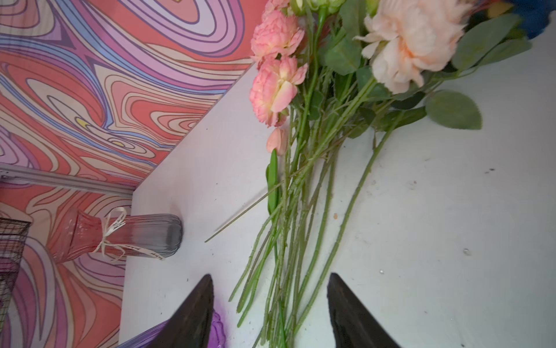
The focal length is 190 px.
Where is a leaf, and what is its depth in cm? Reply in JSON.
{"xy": [452, 110], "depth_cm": 20.8}
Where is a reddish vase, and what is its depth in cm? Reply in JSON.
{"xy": [153, 232], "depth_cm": 45.3}
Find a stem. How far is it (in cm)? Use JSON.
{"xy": [392, 127], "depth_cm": 22.1}
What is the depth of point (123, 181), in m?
0.82
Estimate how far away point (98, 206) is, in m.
0.78
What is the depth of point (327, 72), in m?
0.23
